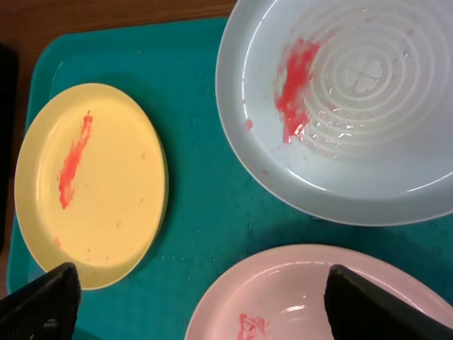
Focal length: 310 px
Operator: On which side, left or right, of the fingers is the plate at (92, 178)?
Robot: left
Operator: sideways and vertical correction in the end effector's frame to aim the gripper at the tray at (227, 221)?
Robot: 20 millimetres to the right; 64 millimetres down
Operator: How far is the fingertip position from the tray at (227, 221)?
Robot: 143 millimetres
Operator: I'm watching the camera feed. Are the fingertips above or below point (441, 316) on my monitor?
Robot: above
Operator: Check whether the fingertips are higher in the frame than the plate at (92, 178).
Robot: no
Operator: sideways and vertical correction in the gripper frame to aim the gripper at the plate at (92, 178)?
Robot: 107 millimetres to the left; 60 millimetres down
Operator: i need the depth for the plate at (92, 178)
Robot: 297 millimetres
